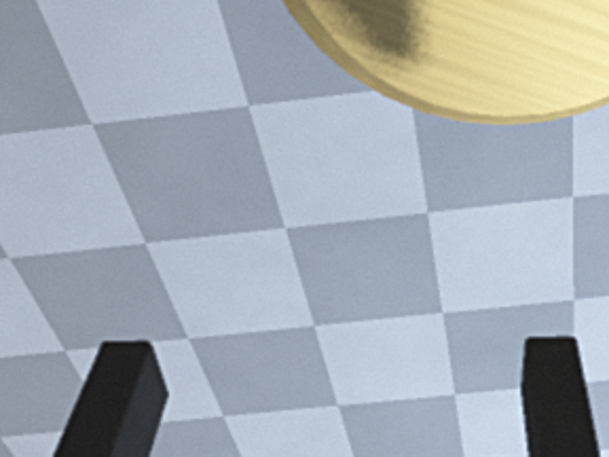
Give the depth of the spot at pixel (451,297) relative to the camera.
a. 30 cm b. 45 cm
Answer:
a
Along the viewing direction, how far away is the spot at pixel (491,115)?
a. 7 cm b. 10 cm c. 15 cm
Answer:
b
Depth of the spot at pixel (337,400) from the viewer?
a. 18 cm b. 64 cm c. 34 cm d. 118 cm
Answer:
c
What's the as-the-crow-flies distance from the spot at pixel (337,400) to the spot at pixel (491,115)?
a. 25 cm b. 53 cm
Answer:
a
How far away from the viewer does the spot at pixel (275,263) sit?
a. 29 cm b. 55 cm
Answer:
a
